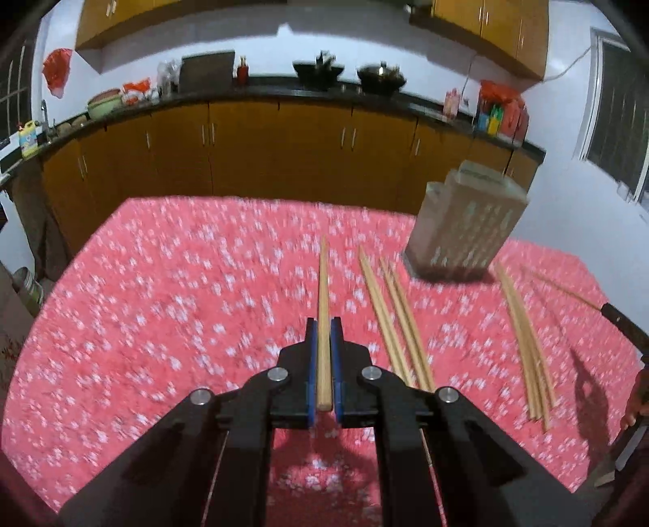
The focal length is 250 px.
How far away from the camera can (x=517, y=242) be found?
436mm

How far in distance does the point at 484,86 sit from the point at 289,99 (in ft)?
5.340

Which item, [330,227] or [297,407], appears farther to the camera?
[330,227]

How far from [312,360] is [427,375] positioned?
0.168 meters

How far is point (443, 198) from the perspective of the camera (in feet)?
0.757

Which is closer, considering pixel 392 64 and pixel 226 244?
pixel 226 244

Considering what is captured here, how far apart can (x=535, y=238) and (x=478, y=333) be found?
1.896 metres

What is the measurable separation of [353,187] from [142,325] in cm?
137.6

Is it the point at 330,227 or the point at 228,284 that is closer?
the point at 228,284

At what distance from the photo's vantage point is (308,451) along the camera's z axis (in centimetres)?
14.4

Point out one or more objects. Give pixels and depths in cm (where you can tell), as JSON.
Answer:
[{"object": "wooden chopstick", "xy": [323, 292]}, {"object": "red flowered tablecloth", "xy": [162, 304], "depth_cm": 22.0}, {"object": "beige perforated utensil holder", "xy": [467, 227], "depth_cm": 24.7}]

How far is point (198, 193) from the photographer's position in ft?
4.406

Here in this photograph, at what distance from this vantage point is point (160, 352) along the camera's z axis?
0.182 metres

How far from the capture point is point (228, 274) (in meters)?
0.267

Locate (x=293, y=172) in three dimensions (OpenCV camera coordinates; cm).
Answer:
(-17.0, -51.8, 132.6)

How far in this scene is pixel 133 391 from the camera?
0.146 m

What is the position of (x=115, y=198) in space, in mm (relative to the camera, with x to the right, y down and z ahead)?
(-1396, -445, 1200)

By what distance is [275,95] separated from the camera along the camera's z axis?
1022mm
